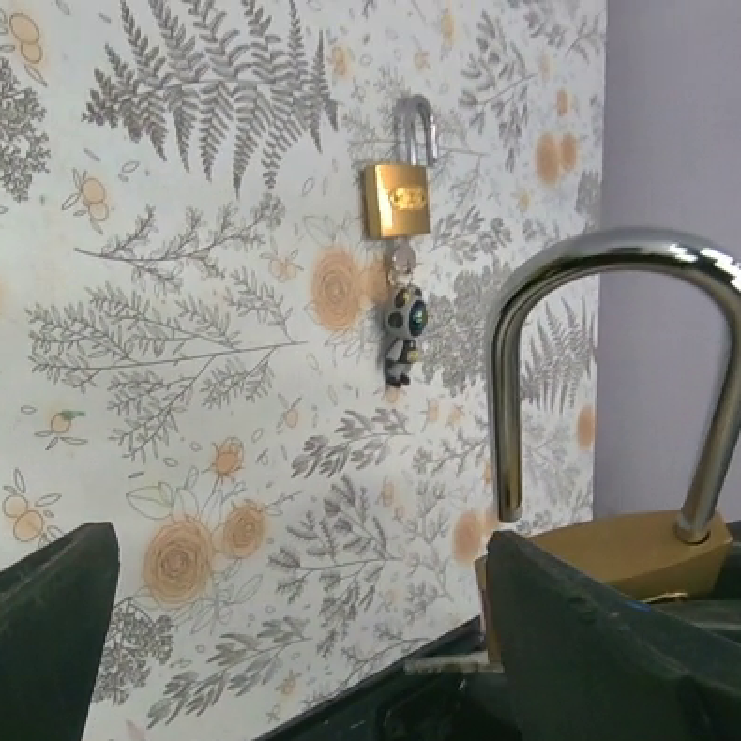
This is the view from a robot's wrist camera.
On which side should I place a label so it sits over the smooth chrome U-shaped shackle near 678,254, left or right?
Right
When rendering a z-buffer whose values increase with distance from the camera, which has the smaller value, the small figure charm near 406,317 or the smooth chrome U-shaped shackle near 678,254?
The smooth chrome U-shaped shackle
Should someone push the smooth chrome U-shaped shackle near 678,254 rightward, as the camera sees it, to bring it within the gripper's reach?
No
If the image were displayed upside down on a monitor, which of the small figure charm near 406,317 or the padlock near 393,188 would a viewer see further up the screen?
The small figure charm
